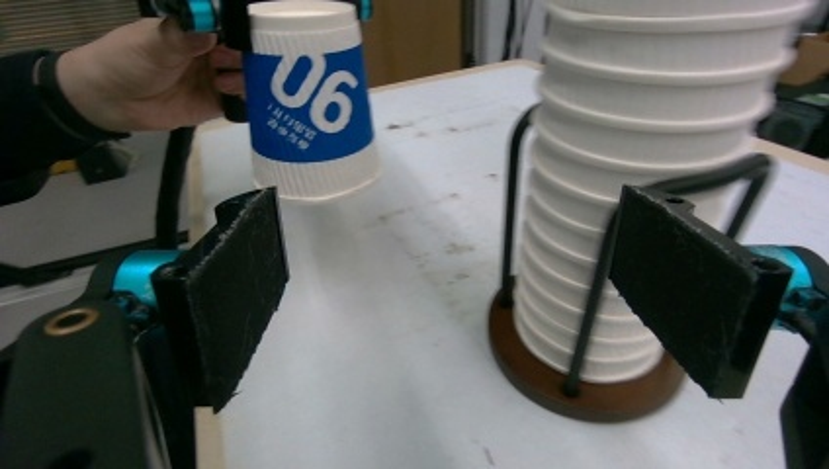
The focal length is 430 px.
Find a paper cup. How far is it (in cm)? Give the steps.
Position in the image: (309, 110)
Edge pixels: (249, 105), (366, 94)
Size in pixels = √((366 - 249)² + (105 - 94)²) = 118 px
Real size ≈ 6.0 cm
Depth = focal length · real size / size in pixels = 430 · 6.0 / 118 = 21.9 cm
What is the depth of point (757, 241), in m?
0.30
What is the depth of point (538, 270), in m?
0.20
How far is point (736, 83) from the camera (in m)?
0.12
